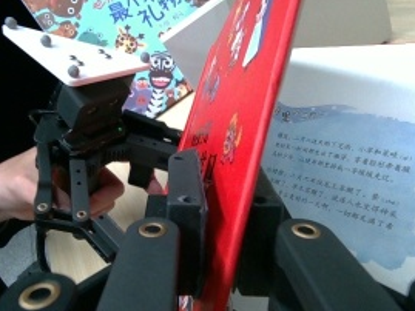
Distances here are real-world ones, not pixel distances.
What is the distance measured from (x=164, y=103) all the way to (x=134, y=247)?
39.8 cm

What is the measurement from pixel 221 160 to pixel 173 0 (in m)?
0.415

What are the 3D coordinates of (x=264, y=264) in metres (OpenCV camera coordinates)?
(0.014, 0.027, 0.084)

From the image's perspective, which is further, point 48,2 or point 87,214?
point 48,2

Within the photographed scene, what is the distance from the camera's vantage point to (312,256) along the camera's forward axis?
2.60 inches

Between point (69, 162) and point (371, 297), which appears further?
point (69, 162)

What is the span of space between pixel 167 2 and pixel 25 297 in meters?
0.468

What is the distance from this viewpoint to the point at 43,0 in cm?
42.1

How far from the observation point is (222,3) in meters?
0.276

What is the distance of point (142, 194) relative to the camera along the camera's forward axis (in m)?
0.363

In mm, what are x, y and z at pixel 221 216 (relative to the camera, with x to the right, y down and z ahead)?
(3, 15, 86)

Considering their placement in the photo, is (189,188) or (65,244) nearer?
(189,188)

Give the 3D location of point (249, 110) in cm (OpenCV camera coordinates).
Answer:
(1.1, -1.2, 8.9)

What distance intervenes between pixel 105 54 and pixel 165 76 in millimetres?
238

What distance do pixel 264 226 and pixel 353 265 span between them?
0.077 ft

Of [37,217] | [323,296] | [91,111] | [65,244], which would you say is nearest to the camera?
[323,296]

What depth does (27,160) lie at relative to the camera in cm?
25.8

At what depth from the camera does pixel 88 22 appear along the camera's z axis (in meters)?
0.439

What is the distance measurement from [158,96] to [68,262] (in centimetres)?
23.7

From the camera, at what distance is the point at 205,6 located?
0.280 metres

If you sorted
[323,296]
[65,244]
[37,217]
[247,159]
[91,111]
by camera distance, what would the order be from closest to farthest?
[323,296] < [247,159] < [37,217] < [91,111] < [65,244]

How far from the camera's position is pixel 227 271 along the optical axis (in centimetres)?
7.3

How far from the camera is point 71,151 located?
22.1 centimetres
